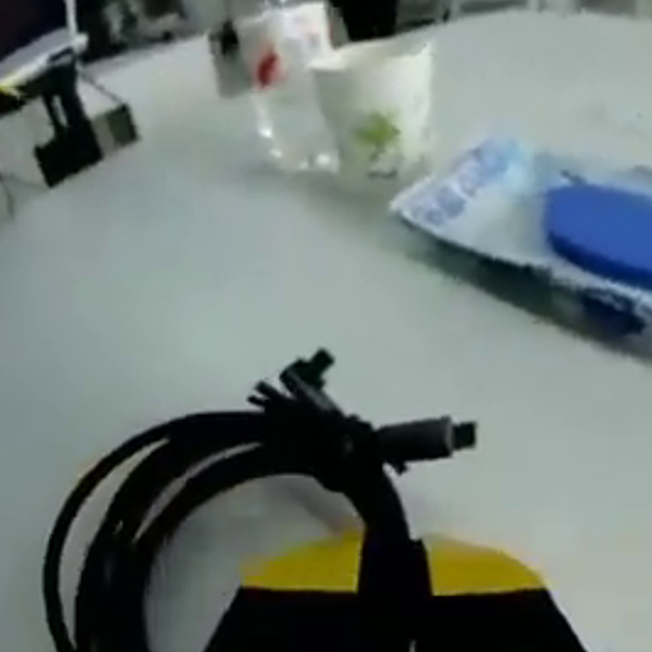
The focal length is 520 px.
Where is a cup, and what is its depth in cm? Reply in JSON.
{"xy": [373, 87], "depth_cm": 24.3}
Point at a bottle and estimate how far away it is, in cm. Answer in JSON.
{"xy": [280, 15], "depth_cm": 27.8}
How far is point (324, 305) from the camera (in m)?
0.220
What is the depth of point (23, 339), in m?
0.245
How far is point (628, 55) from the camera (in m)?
0.518
